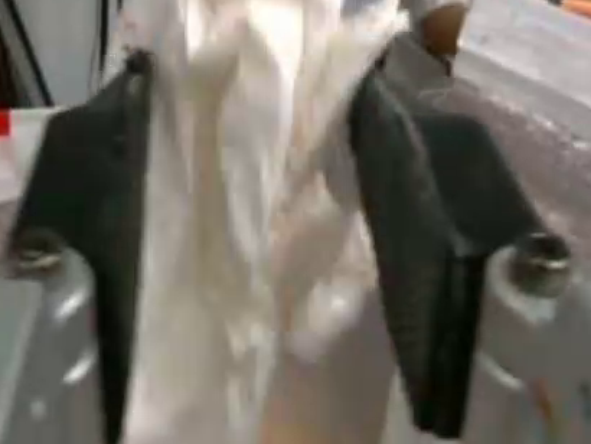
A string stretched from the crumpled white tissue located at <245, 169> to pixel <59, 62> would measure 2.985 metres.
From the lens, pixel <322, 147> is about 0.137 metres away.
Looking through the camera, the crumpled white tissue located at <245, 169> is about 0.131 metres away.
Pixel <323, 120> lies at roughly 0.134 metres from the camera.
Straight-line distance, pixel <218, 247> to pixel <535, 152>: 0.154 metres.
